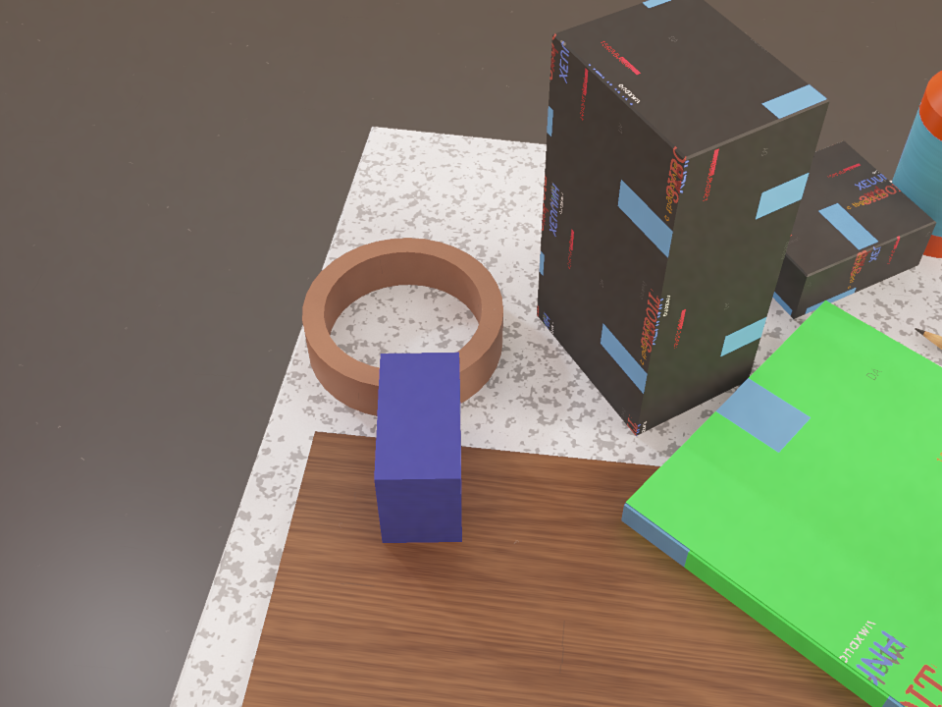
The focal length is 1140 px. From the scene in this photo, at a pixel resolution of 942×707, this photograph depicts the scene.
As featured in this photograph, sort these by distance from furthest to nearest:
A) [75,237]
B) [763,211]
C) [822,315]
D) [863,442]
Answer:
[75,237]
[822,315]
[863,442]
[763,211]

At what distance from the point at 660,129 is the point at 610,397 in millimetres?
161

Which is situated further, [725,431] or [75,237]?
[75,237]

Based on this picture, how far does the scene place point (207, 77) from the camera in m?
1.836

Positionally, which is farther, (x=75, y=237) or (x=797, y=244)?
(x=75, y=237)

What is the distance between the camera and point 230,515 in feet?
4.290

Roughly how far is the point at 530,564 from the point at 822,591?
11.9 cm

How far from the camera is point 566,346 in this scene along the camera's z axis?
0.556m

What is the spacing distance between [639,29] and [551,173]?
7.5cm

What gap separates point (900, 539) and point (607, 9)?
162.3 centimetres

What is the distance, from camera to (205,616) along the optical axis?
47.0 centimetres

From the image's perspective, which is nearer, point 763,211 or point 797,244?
point 763,211

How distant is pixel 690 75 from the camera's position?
1.407ft

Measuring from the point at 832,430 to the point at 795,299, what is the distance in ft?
0.270

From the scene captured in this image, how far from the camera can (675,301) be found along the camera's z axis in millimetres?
461

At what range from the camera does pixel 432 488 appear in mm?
456

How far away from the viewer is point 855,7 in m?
1.950

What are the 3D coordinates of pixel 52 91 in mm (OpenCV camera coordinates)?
(-667, -417, 1814)

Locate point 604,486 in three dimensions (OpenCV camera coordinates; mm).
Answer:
(60, 59, 506)

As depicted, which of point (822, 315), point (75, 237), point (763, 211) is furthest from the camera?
point (75, 237)

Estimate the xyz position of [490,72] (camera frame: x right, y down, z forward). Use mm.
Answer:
(31, -455, 1840)

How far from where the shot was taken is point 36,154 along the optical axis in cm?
171.6

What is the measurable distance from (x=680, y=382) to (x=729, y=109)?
0.460 feet
